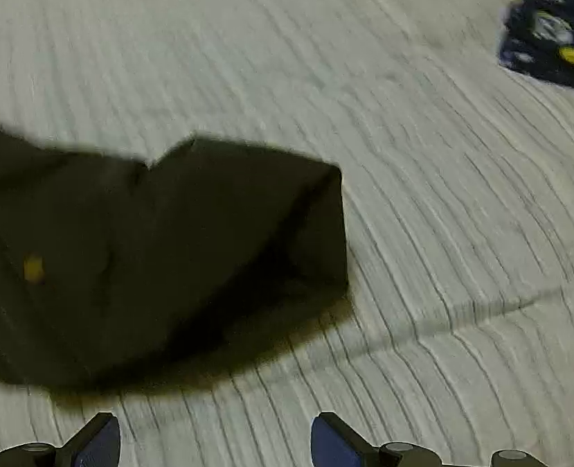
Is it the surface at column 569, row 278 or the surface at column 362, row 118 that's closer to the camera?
surface at column 569, row 278
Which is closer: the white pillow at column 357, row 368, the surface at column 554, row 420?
Not in frame
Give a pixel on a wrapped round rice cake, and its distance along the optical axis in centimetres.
No wrapped round rice cake in view
